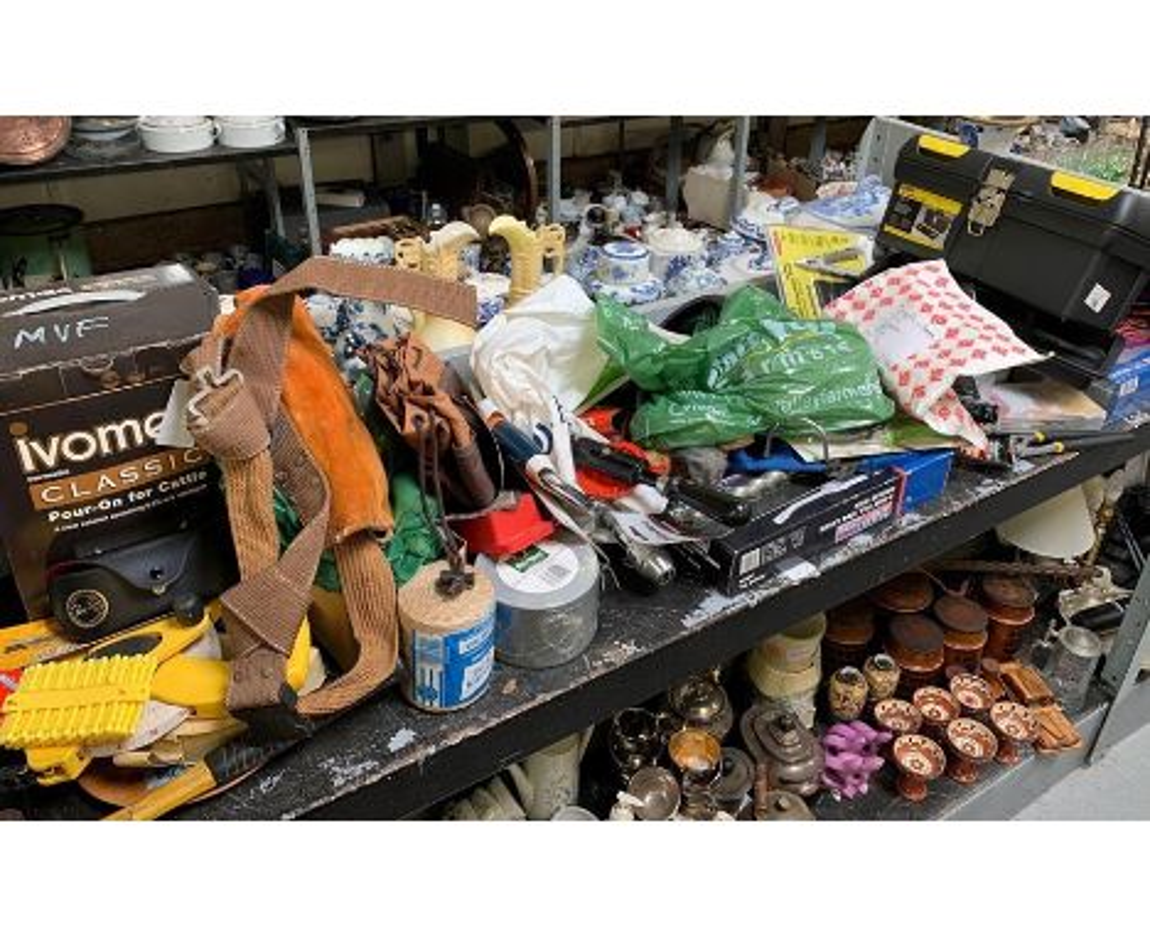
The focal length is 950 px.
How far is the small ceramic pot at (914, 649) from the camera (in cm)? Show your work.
Edges: (909, 613), (909, 695)
Real size ~ 14.9 cm
Apparent size = 695 - 613 = 82 px
Distance = focal length * real size / apparent size = 950 * 14.9 / 82 = 172.6 cm
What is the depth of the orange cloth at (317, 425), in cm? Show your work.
Edges: (246, 291), (380, 531)
Real size ~ 27.9 cm
Apparent size = sqrt((380 - 246)**2 + (531 - 291)**2) = 275 px
Distance = focal length * real size / apparent size = 950 * 27.9 / 275 = 96.4 cm
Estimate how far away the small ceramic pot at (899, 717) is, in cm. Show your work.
Edges: (872, 716), (921, 716)
Real size ~ 8.6 cm
Apparent size = 921 - 872 = 49 px
Distance = focal length * real size / apparent size = 950 * 8.6 / 49 = 166.7 cm
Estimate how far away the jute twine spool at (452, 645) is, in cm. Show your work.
Edges: (444, 560), (444, 713)
Real size ~ 14.6 cm
Apparent size = 713 - 560 = 153 px
Distance = focal length * real size / apparent size = 950 * 14.6 / 153 = 90.7 cm
